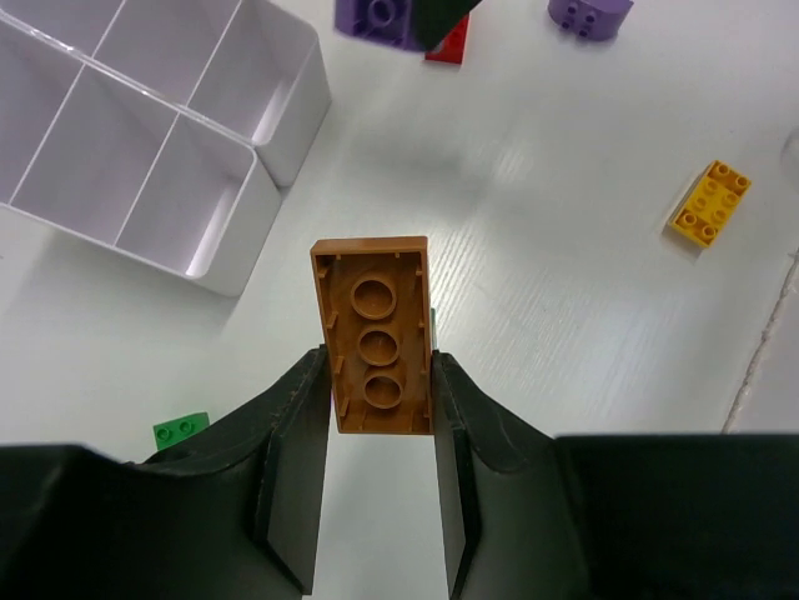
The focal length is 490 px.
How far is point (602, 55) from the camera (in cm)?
40.1
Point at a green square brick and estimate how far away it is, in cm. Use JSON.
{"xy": [170, 431], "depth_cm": 33.4}
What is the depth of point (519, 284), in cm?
36.7
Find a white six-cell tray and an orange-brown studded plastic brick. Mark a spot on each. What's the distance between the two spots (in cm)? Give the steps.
White six-cell tray: at (147, 111), depth ≈ 31.5 cm
Orange-brown studded plastic brick: at (372, 296), depth ≈ 14.0 cm
Gap in the image plane ≈ 19.8 cm
Depth gap = 31.5 - 14.0 = 17.5 cm
Total distance = √(gap in the image plane² + depth gap²) = √(19.8² + 17.5²) = 26.4 cm
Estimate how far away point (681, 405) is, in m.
0.348
